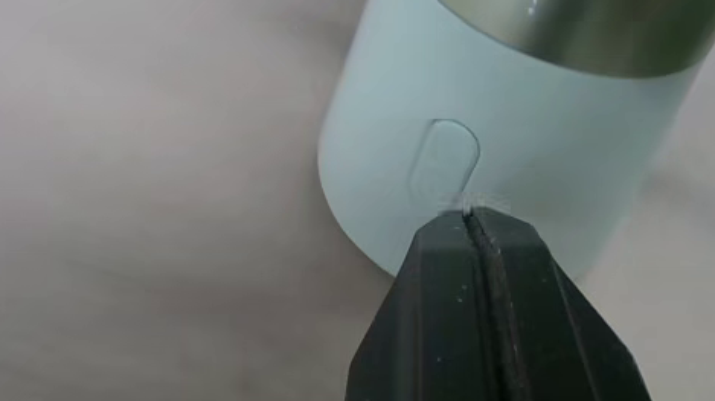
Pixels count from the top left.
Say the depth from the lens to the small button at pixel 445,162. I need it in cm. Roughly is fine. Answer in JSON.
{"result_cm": 11}

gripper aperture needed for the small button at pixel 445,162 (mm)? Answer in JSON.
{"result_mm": 11}

